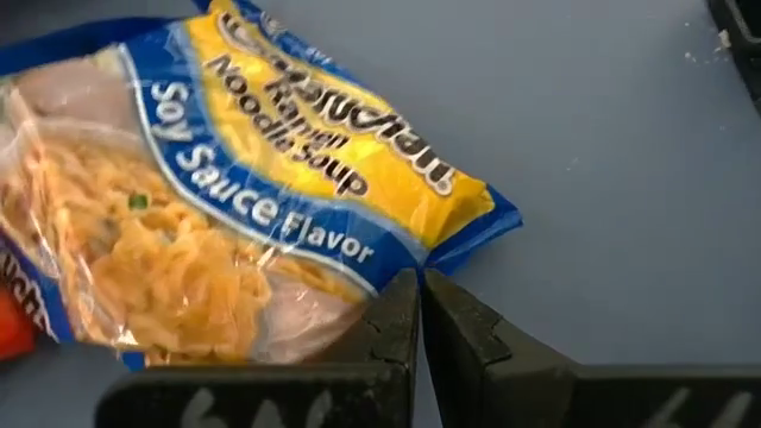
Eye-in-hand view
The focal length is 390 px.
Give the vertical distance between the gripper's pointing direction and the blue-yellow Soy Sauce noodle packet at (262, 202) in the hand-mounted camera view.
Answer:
25 millimeters up
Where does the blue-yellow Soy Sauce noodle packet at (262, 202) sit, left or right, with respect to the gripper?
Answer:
left
